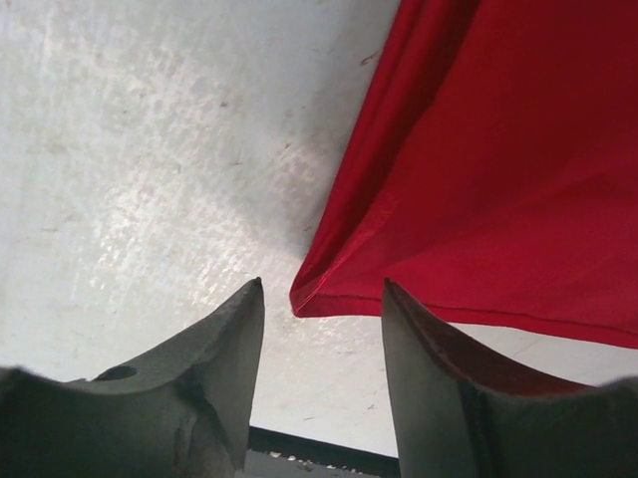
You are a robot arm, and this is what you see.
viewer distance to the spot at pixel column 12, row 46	11.1 centimeters
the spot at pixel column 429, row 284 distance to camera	17.4 centimeters
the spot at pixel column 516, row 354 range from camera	21.9 centimeters
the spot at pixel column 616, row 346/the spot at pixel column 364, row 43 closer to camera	the spot at pixel column 364, row 43
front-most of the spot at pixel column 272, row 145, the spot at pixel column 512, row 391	the spot at pixel column 512, row 391
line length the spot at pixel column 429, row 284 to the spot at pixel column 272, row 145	8.6 centimeters
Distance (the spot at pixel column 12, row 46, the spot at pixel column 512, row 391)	13.8 centimeters
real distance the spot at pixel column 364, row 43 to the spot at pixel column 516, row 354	17.8 centimeters
